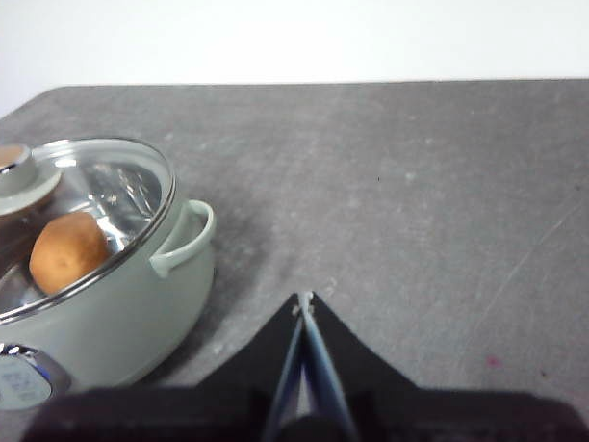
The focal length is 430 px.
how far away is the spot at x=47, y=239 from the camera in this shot From the viewpoint of this photo, the spot at x=47, y=239 is 39.5 cm away.
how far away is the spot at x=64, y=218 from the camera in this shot From the viewpoint of this photo, the spot at x=64, y=218 is 42.1 cm away.
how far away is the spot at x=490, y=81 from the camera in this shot From the viewpoint of this photo, the spot at x=490, y=81 is 70.0 cm away.
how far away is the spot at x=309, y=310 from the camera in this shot From the viewpoint of this photo, the spot at x=309, y=310 is 11.6 cm away.
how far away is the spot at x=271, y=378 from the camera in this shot From the viewpoint of this photo, the spot at x=271, y=378 is 8.2 cm away.
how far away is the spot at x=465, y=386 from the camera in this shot From the viewpoint of this photo, the spot at x=465, y=386 is 34.1 cm away.
